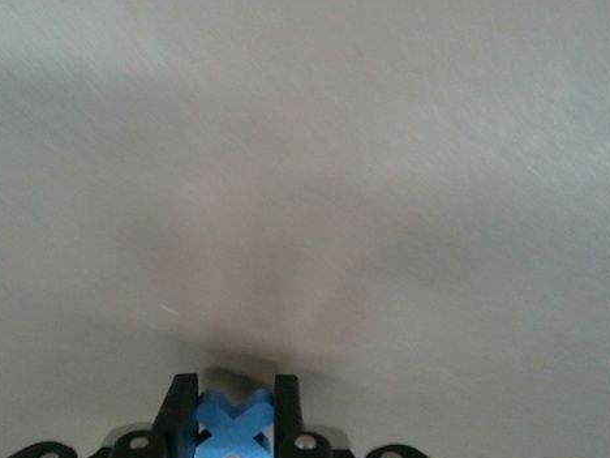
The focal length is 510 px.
What's the distance from my viewpoint to the spot at pixel x=95, y=103? Answer in cm. No need to be exact. Say it as you would aloud. Fifteen centimetres
how far between the spot at pixel x=351, y=33 and the spot at pixel x=283, y=369
Answer in cm. No need to be exact. Say it as you would aloud. Eleven centimetres
What's the depth of the spot at pixel x=363, y=15 in this frame? Answer in cm. No need to be exact. Say it as you would aloud. Fifteen centimetres
How far from the camera would you say the spot at pixel x=76, y=137 is? Answer in cm. No need to be exact. Say it as you would aloud. Fifteen centimetres
What is the distance between the camera and the spot at pixel x=351, y=33? Answer in cm. No need to be exact. Say it as you would aloud. Fifteen centimetres
Please give distance of the spot at pixel x=18, y=339 from the spot at pixel x=76, y=137. Answer in cm. No need to be exact. Say it as you would aloud. Seven centimetres
